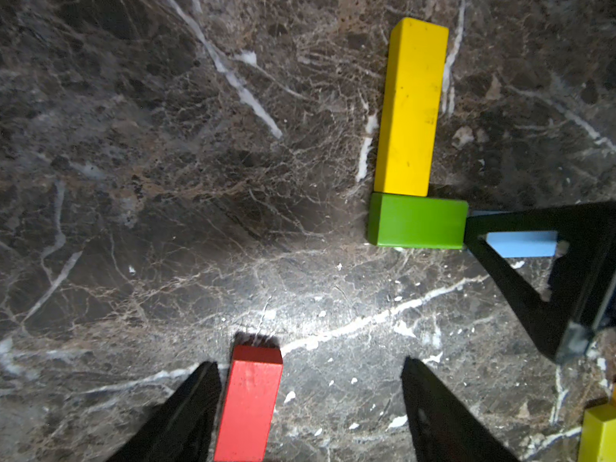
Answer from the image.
Is the red block at <252, 404> on the gripper's right or left side?
A. right B. left
B. left
Is the red block at <252, 404> still farther away than 4 centimetres along the line the tool tip is pointing?
A. Yes B. No
B. No
